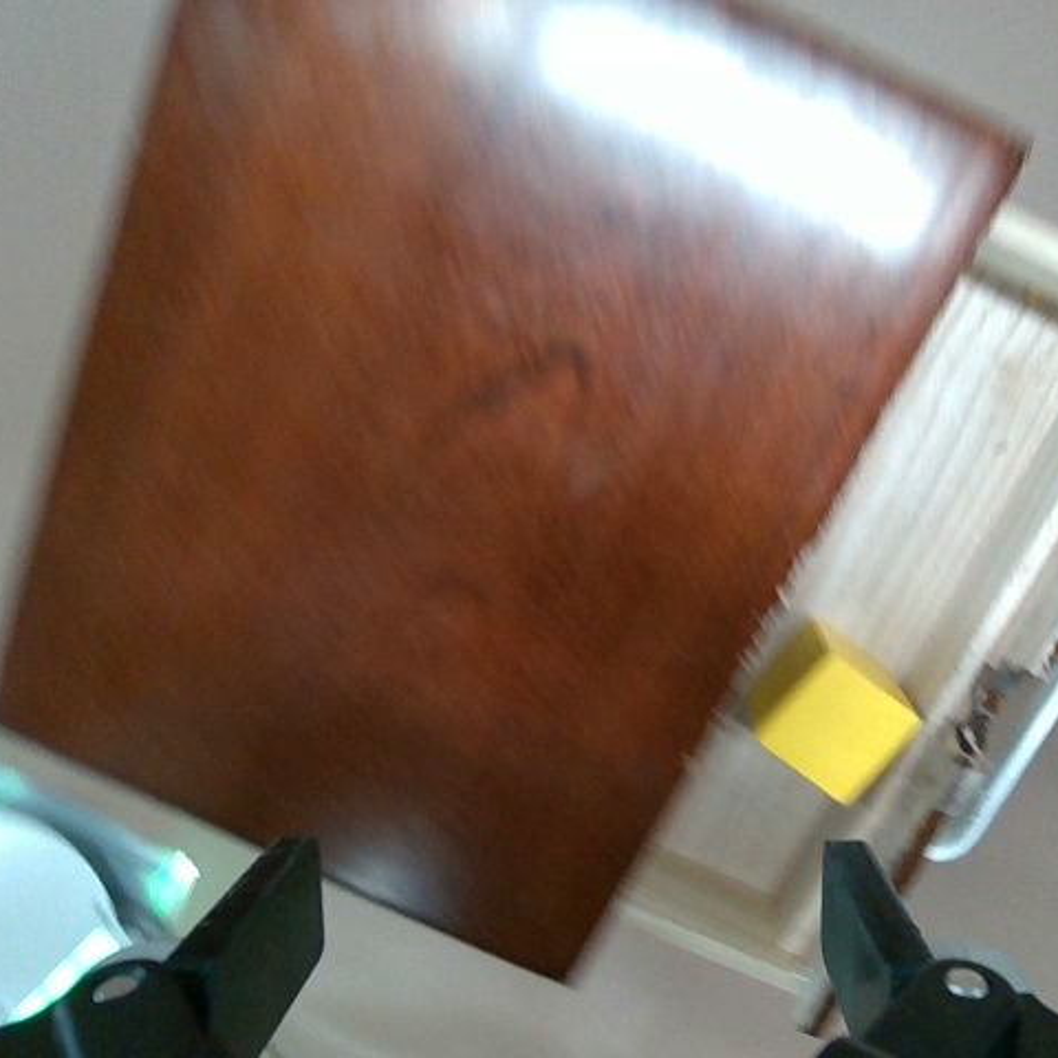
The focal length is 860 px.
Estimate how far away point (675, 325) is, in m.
0.274
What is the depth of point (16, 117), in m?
0.478
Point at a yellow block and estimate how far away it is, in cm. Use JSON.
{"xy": [832, 715], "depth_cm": 34.0}
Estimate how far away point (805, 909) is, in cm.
38.8
